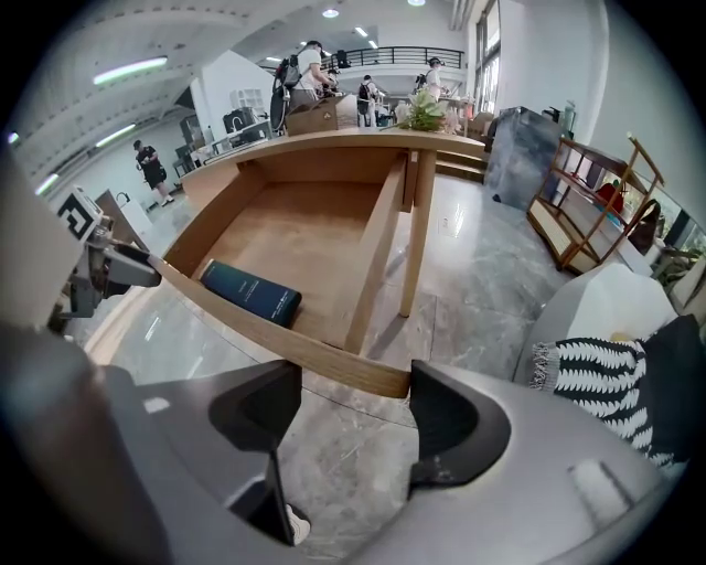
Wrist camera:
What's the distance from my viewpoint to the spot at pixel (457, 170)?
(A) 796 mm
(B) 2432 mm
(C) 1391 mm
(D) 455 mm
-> C
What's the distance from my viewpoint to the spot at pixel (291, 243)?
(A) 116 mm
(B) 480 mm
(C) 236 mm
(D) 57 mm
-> C
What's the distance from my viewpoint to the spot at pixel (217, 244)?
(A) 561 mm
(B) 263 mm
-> B
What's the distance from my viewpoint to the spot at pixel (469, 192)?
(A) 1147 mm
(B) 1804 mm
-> A
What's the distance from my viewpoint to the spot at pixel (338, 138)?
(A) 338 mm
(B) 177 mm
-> B
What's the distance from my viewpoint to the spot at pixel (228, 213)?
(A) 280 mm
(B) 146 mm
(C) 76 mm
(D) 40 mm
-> A
